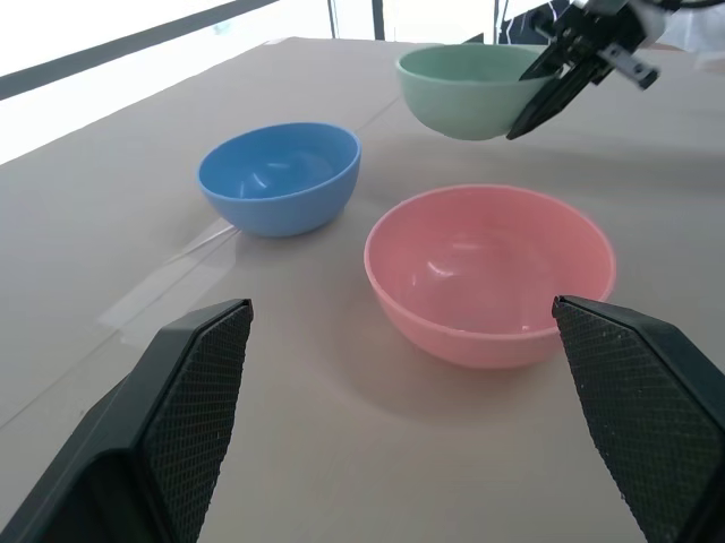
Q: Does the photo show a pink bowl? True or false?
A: True.
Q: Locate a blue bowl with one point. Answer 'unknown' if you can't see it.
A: (281, 174)
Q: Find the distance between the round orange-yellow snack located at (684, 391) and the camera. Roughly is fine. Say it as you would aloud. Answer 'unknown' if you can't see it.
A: unknown
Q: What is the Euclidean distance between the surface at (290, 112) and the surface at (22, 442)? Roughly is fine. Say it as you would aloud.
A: Forty-four centimetres.
